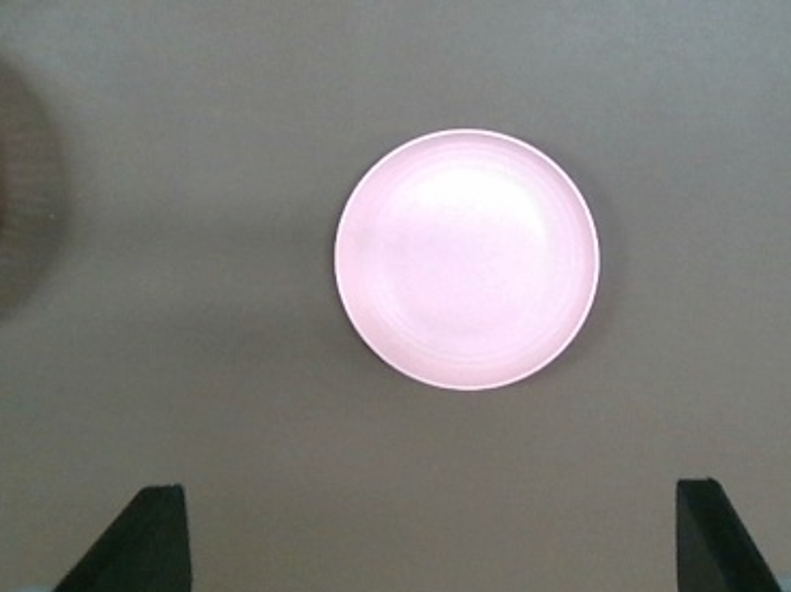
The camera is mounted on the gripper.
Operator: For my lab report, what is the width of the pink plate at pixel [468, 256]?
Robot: about 19.8 cm
